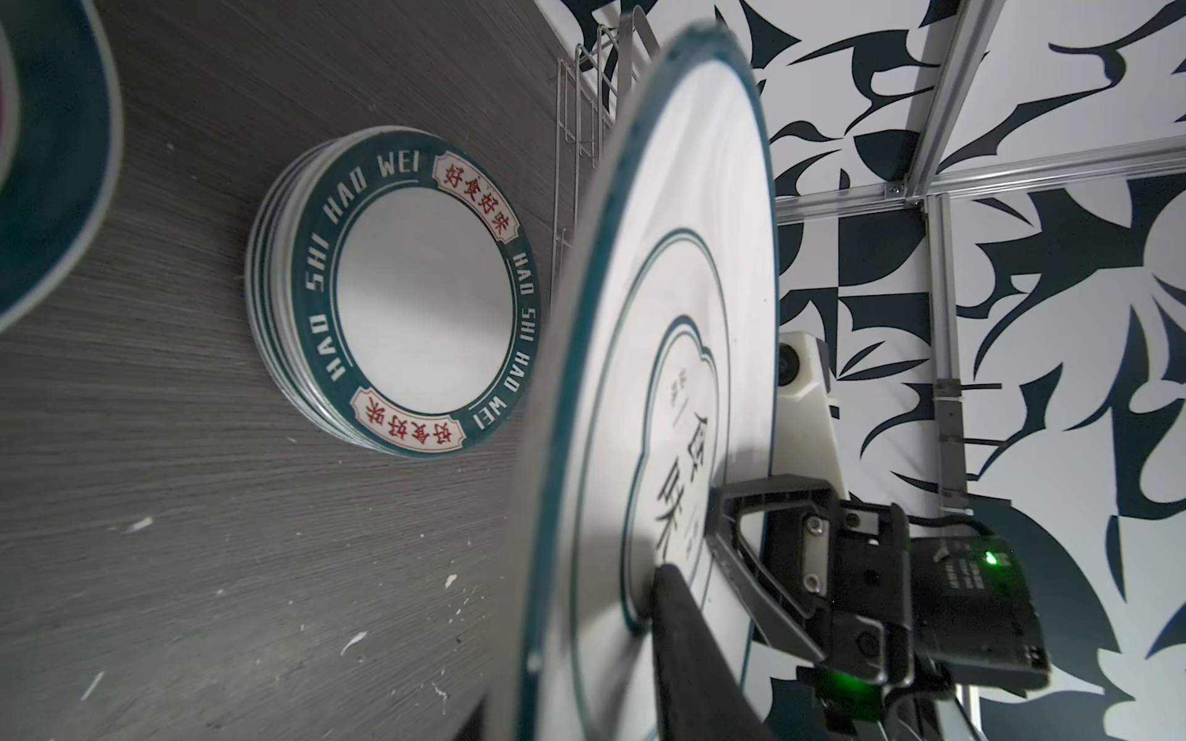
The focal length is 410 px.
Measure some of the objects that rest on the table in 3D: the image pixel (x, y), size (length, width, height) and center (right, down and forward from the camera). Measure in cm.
1. stack of plates: [393, 289]; [17.9, 17.3, 5.1]; [-11.5, -4.2, 27.2] cm

